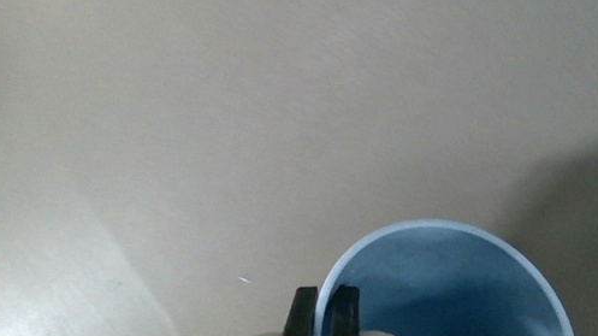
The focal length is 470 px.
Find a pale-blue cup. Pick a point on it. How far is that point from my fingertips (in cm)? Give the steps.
Where the fingertips would meet: at (328, 334), depth ≈ 16.4 cm
Pale-blue cup: at (440, 282), depth ≈ 18.0 cm
Forward = object depth − fingertip depth = 18.0 − 16.4 = 1.6 cm
Right of the fingertips ≈ 4.3 cm
Down from the fingertips ≈ -1.4 cm
Distance = √(forward² + right² + down²) = √(1.6² + 4.3² + (-1.4)²) = 4.8 cm
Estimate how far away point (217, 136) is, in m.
0.313
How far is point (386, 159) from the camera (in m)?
0.252
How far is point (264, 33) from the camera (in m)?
0.262
